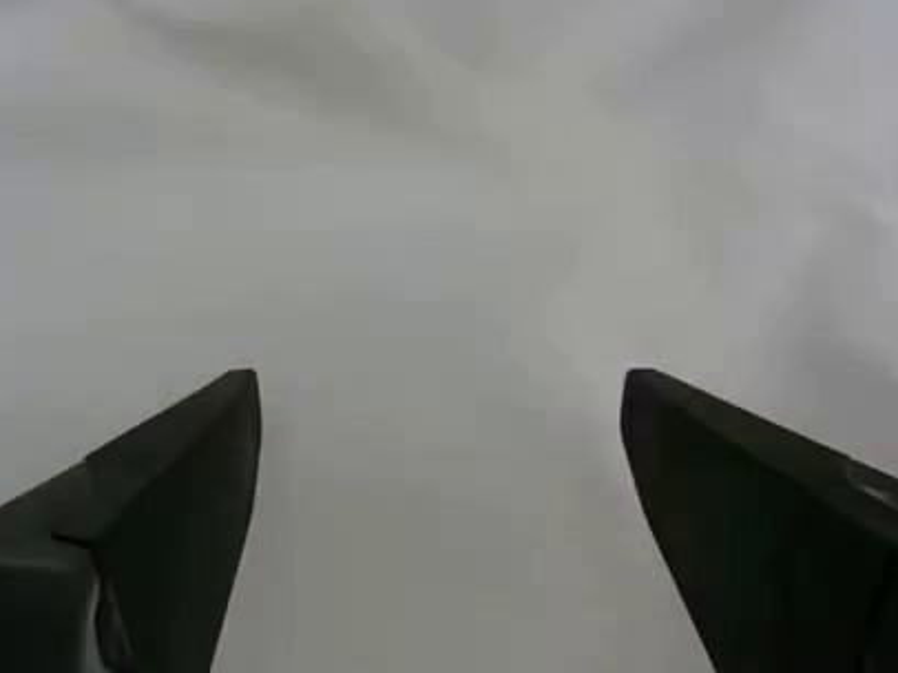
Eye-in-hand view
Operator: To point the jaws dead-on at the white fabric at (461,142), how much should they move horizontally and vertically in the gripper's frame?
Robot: right 0.011 m, up 0.027 m
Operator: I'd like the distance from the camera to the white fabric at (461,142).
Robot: 0.176 m
